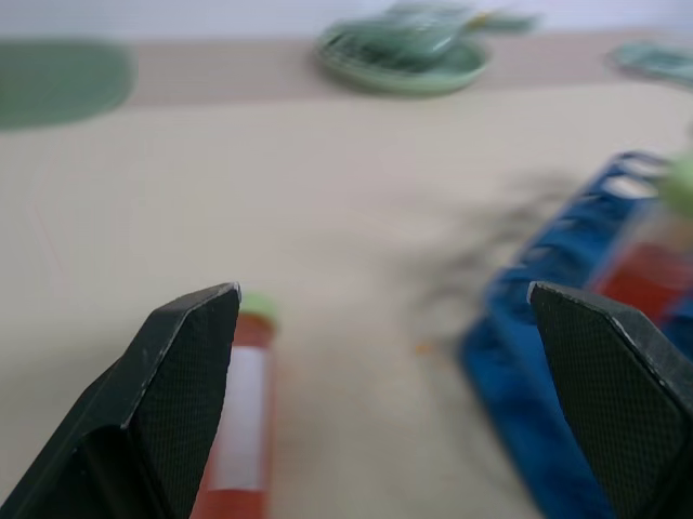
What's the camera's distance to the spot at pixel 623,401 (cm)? Approximately 6.9 centimeters.
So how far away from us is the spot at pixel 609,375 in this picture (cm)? I'd say 7.2 centimeters.
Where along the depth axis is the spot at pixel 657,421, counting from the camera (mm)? Estimated at 62 millimeters.
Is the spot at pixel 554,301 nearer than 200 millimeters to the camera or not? yes
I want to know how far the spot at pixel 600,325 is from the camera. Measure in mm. 74 millimeters, roughly.
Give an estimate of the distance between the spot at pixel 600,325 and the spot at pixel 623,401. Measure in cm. Close to 1.3 centimeters.
